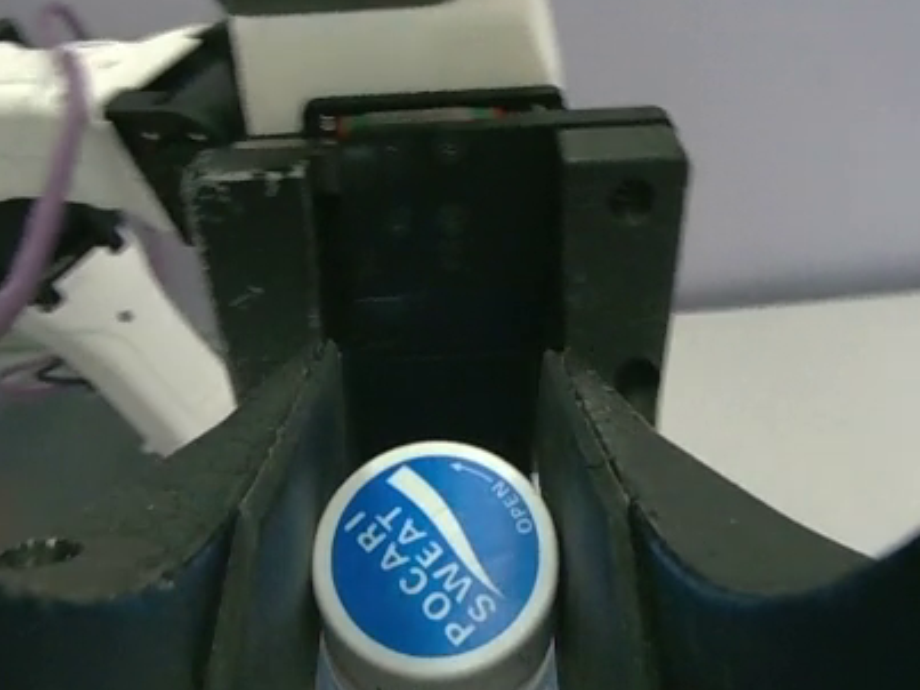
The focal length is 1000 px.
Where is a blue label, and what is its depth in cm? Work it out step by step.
Position in the image: (434, 547)
Edge pixels: (347, 504), (521, 609)
Size in the image = √((521 - 347)² + (609 - 504)²) = 203 px
Actual size ≈ 2.4 cm
Depth = focal length · actual size / size in the image = 1000 · 2.4 / 203 = 11.8 cm
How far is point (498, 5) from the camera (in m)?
0.17
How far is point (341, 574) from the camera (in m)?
0.12
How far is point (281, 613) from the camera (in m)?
0.10
